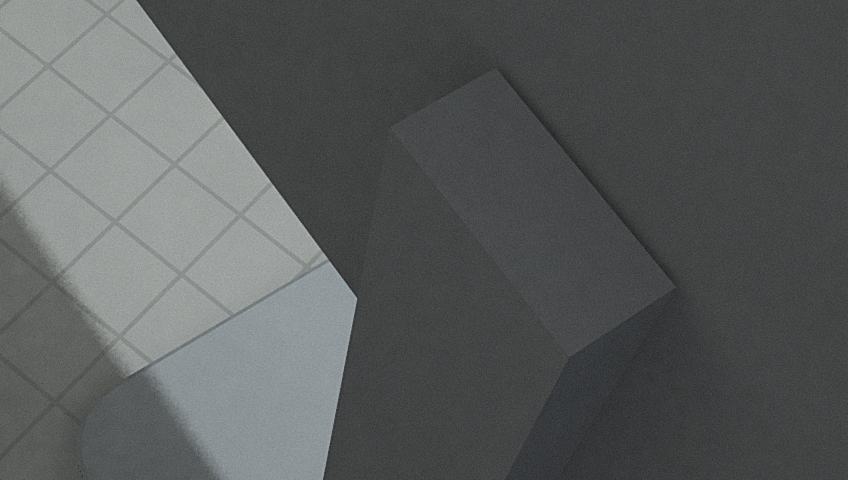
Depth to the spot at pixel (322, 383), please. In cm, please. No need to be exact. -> 56 cm
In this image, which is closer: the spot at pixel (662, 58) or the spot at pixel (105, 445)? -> the spot at pixel (662, 58)
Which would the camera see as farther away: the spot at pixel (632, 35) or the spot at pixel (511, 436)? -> the spot at pixel (511, 436)
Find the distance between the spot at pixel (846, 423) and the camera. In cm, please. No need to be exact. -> 26 cm
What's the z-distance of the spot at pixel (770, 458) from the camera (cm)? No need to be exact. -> 29 cm
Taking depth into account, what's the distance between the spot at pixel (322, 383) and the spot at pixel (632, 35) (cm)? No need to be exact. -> 32 cm
